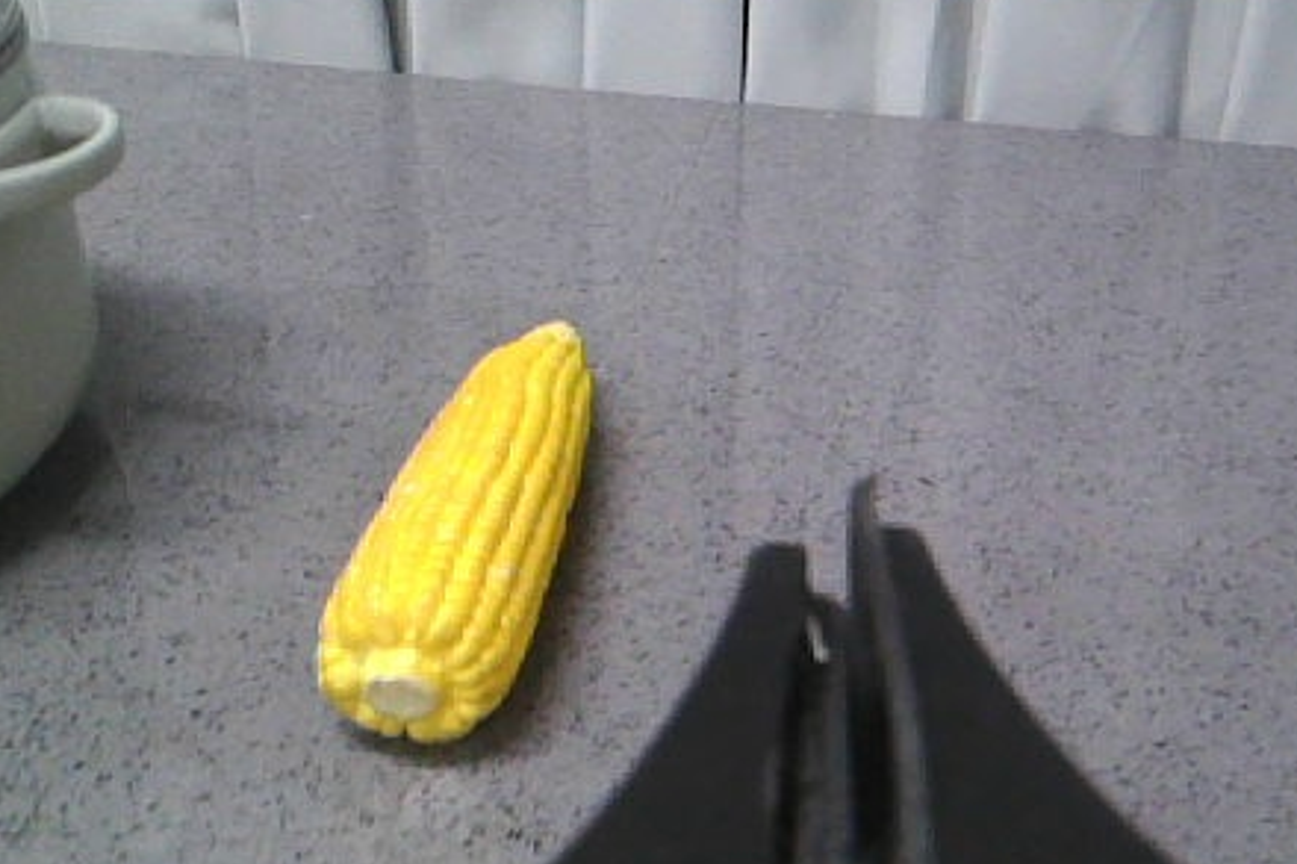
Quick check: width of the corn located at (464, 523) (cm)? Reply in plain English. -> In reality, the corn located at (464, 523) is 5.0 cm wide.
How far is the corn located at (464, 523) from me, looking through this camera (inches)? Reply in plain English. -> The corn located at (464, 523) has a depth from the camera of 14.8 in.
